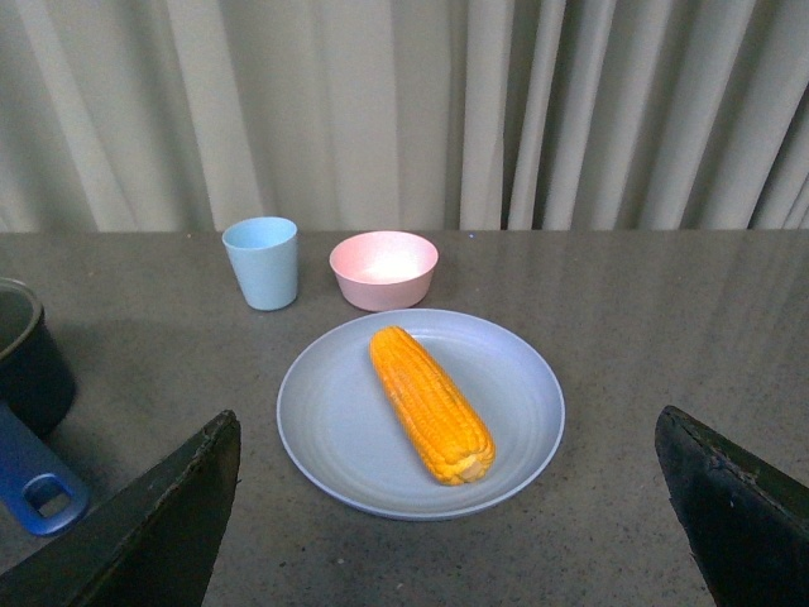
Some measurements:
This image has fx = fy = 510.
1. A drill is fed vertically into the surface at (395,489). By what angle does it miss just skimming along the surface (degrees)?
88°
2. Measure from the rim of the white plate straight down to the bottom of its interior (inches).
0.9 inches
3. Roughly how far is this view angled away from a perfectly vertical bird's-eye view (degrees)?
57°
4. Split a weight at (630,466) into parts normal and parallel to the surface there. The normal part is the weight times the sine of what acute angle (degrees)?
90°
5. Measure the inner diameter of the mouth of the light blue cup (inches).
2.8 inches
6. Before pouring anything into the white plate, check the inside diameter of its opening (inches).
8.4 inches
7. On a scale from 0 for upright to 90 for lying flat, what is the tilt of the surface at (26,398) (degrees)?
6°
